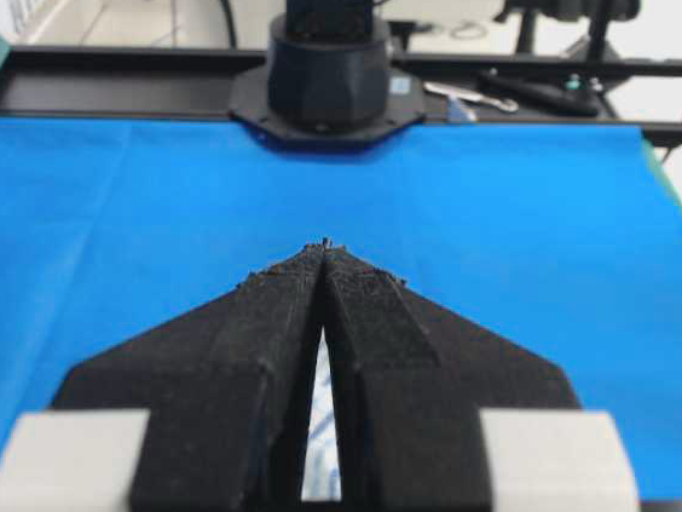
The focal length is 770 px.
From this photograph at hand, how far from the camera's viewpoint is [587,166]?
29.51 inches

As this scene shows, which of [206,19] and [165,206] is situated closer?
[165,206]

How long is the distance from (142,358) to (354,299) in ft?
0.128

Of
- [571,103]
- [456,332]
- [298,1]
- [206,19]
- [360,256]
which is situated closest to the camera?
[456,332]

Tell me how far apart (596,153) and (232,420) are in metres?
0.741

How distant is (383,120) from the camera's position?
0.784 metres

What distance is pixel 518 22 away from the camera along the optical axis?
2.128m

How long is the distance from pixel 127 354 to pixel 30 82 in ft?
2.881

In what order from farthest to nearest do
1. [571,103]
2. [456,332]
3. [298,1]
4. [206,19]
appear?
1. [206,19]
2. [571,103]
3. [298,1]
4. [456,332]

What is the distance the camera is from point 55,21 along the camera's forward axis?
7.143 ft

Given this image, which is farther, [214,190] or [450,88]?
[450,88]

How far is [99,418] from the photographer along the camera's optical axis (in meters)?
0.081

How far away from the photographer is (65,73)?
90.9 cm

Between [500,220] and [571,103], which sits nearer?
[500,220]

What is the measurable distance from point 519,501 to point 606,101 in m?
0.897

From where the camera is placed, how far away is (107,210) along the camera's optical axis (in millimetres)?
663

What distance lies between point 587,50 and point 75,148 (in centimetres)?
61.6

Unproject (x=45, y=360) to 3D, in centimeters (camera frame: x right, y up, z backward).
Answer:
(-20.0, -7.0, -51.4)

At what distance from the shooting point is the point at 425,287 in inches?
23.39

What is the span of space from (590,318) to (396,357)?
50.7 cm

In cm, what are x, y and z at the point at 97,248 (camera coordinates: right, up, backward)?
(-19.8, 0.6, -61.8)

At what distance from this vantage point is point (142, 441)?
0.083 meters

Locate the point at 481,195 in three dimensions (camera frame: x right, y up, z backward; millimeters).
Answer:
(128, 55, -703)
